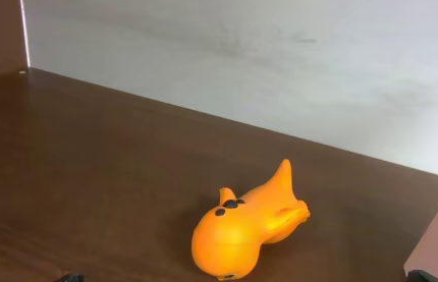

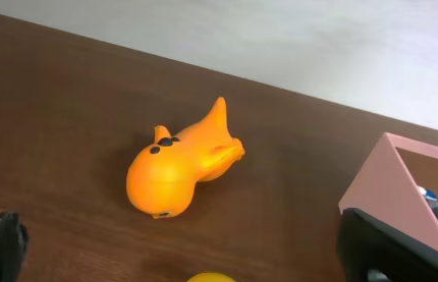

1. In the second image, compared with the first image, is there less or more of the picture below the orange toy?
More
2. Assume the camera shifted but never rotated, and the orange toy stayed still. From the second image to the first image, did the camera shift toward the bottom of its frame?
No
